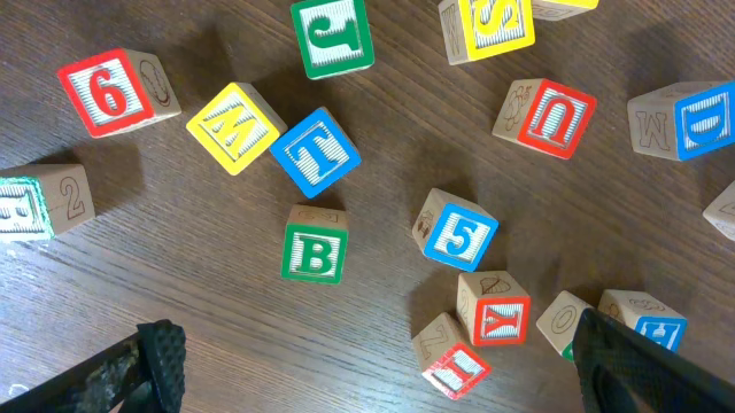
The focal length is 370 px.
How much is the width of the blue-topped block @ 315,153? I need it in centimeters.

3 centimeters

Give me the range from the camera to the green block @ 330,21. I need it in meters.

0.15 meters

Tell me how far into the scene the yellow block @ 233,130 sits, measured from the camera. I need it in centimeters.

16 centimeters

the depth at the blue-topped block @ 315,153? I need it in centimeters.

17 centimeters

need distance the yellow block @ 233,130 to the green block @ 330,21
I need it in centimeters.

6 centimeters

